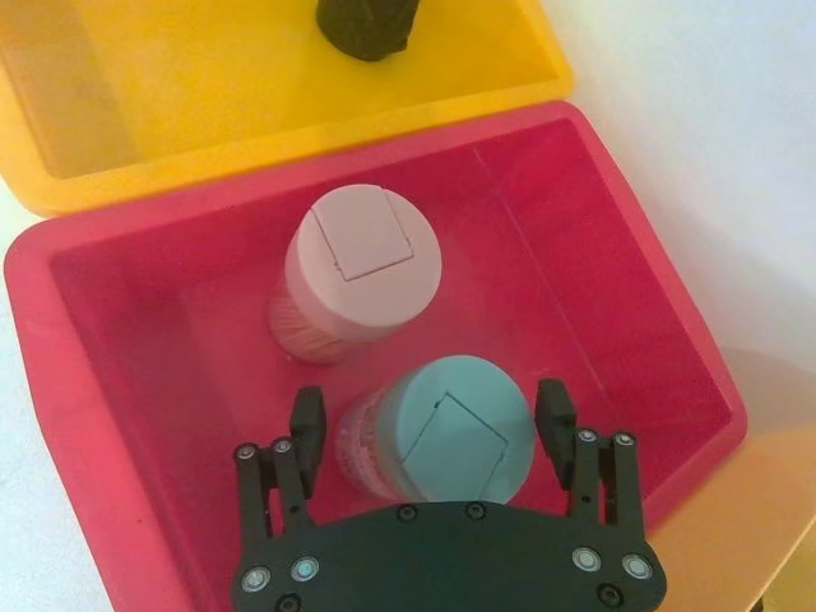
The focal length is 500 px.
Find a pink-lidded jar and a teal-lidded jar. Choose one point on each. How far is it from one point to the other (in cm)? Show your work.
Pink-lidded jar: at (361, 274), depth ≈ 16.0 cm
Teal-lidded jar: at (446, 434), depth ≈ 15.6 cm
Difference across the image ≈ 5.7 cm
Depth difference = 16.0 − 15.6 = 0.4 cm
Total distance = √(difference across the image² + depth difference²) = √(5.7² + 0.4²) = 5.7 cm
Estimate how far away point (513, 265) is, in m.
0.286
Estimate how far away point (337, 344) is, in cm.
18.4
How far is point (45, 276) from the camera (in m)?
0.137
